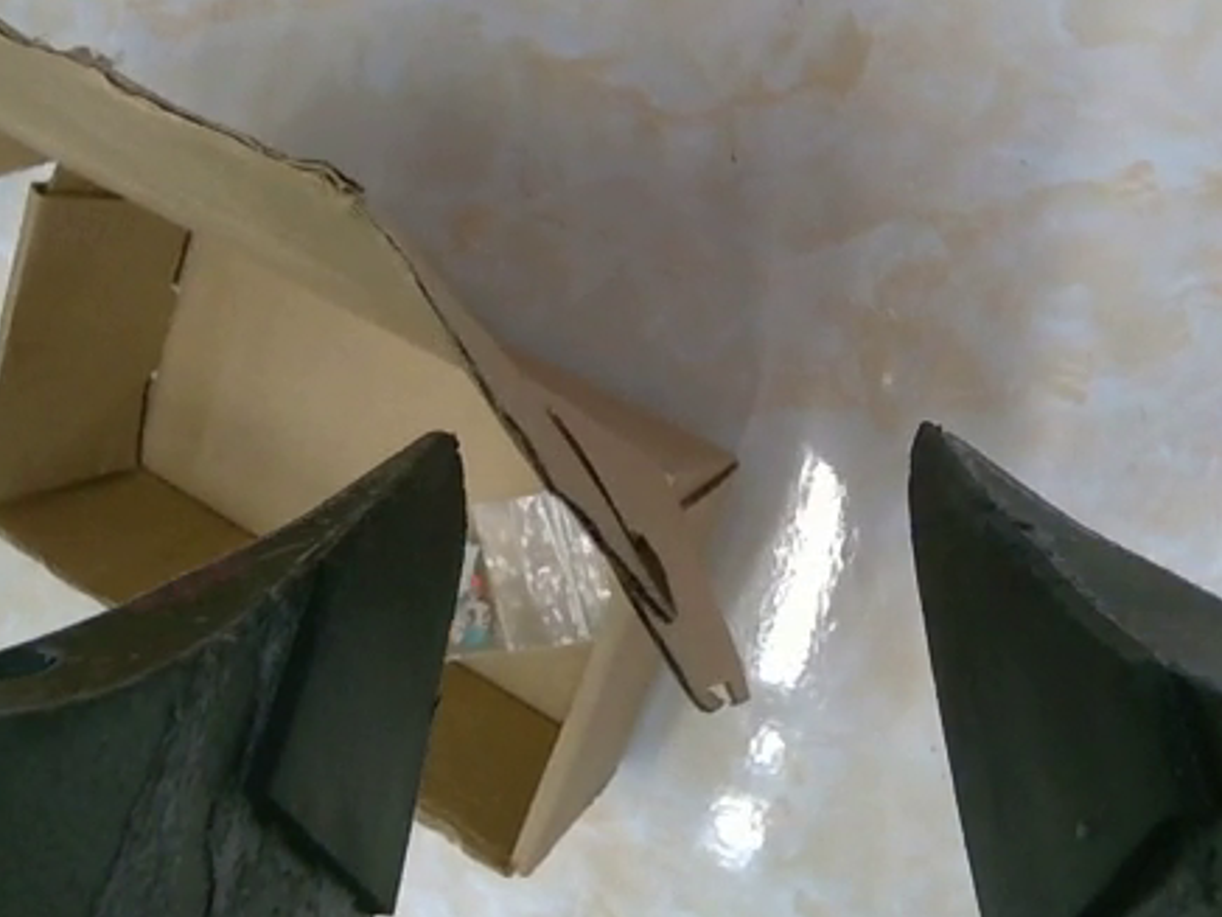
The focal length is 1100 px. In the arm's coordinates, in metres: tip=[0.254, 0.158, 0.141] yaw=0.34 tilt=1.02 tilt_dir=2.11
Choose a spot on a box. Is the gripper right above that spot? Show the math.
Box: pixel (222, 343)
Going straight down, the gripper lands at: (855, 444)
Offset right in the picture ≈ -0.189 m
Offset up in the picture ≈ 0.027 m
Picture right, in the arm's axes = (cos(yaw), sin(yaw)) = (cos(0.34), sin(0.34)) = (0.943, 0.333)
Picture up, in the arm's axes = (-sin(yaw), cos(yaw)) = (-0.333, 0.943)
Move = offset right × picture right + offset up × picture up = -0.189 × (0.943, 0.333) + 0.027 × (-0.333, 0.943) = (-0.187, -0.037) m
Target = tip + move = (0.254, 0.158) + (-0.187, -0.037) = (0.067, 0.121) m
Distance to move = √((-0.187)² + (-0.037)²) = 0.191 m
Lined up (within 0.02 m)? 0.191 ≥ 0.02, so no
